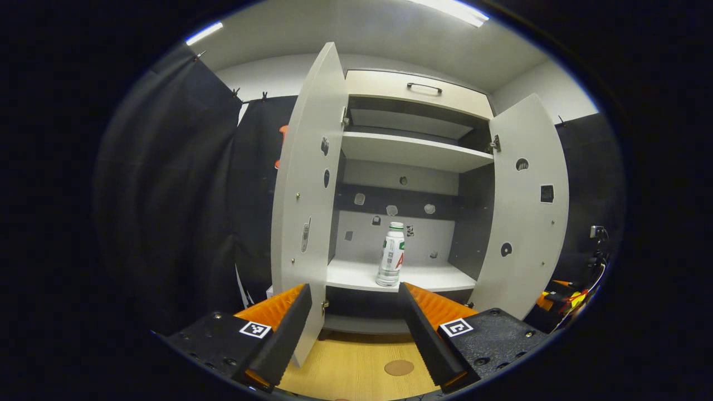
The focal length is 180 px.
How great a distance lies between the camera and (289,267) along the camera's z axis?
198 millimetres

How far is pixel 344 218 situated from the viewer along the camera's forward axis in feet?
2.310

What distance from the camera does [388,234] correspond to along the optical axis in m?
0.445

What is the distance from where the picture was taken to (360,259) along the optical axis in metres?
0.677

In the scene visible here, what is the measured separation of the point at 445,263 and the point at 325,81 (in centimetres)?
80.4

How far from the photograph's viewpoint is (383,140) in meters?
0.461

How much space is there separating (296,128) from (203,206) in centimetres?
81.4

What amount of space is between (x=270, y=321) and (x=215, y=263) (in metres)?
0.954

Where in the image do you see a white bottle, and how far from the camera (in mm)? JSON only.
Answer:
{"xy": [391, 254], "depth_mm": 427}

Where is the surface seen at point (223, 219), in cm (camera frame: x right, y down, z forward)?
(-71.3, 10.0, 76.6)

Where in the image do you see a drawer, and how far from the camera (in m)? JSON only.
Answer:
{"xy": [418, 94], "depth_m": 0.434}

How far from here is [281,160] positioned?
0.180 meters

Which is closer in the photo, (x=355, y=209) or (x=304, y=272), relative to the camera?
(x=304, y=272)

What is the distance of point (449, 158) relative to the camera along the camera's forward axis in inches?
19.92

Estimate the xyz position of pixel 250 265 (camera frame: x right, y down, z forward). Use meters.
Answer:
(-0.636, 0.431, 0.885)

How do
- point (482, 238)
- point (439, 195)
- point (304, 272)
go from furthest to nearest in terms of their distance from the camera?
point (439, 195), point (482, 238), point (304, 272)

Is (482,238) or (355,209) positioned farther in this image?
(355,209)

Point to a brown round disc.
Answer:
(399, 367)

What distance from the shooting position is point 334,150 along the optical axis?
1.236 feet

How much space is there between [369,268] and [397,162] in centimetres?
46.5
